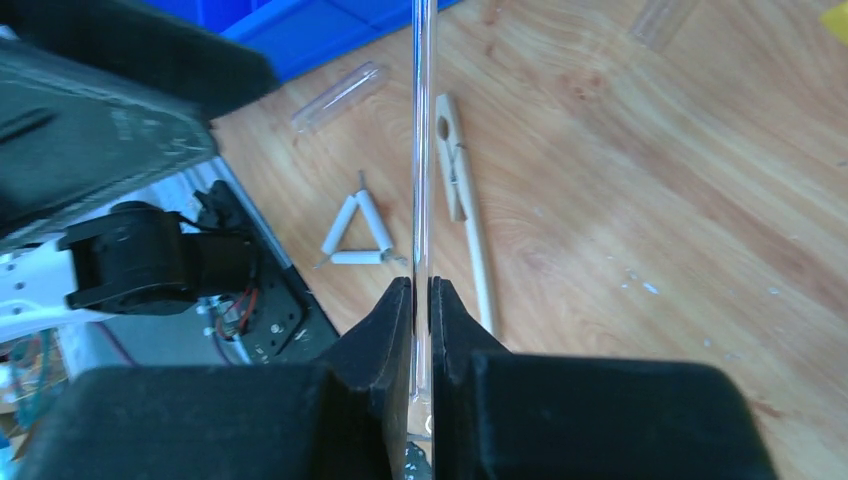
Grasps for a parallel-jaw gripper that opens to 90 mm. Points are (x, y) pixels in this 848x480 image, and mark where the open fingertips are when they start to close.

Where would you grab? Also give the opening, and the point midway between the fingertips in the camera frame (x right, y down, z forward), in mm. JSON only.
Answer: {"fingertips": [[354, 278], [363, 175]], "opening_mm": 87, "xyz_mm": [-51, -8, 362]}

